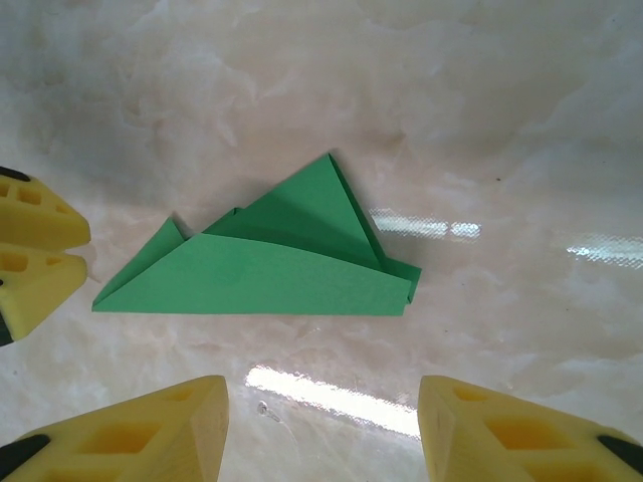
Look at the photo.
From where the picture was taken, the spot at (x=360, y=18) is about 17.1 cm away.
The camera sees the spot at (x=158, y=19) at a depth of 21.3 cm.
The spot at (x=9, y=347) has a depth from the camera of 30.3 cm.
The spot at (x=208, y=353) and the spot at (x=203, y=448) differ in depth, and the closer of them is the spot at (x=203, y=448).
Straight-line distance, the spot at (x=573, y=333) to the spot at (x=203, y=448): 14.4 cm.
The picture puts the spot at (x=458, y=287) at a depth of 16.8 cm.
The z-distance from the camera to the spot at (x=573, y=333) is 15.3 cm.
